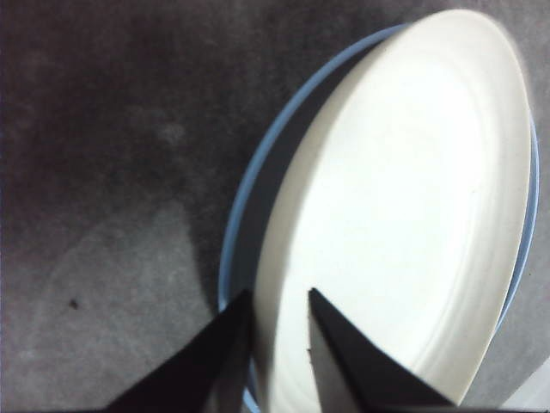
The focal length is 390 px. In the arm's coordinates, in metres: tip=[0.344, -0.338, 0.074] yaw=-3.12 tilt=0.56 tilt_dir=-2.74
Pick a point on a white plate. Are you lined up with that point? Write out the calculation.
White plate: pixel (398, 214)
Where the gripper would land: (228, 263)
Gap right in the picture ~ 0.085 m
Gap up in the picture ~ 0.014 m
Picture right, in the arm's axes = (cos(yaw), sin(yaw)) = (cos(-3.12), sin(-3.12)) = (-1.000, -0.022)
Picture up, in the arm's axes = (-sin(yaw), cos(yaw)) = (0.022, -1.000)
Move = gap right * picture right + gap up * picture up = 0.085 * (-1.000, -0.022) + 0.014 * (0.022, -1.000) = (-0.085, -0.016) m
Goal = tip + move = (0.344, -0.338) + (-0.085, -0.016) = (0.259, -0.354) m
Length of the move = sqrt((-0.085)**2 + (-0.016)**2) = 0.086 m
Lined up (within 0.02 m)? 0.086 >= 0.02, so no
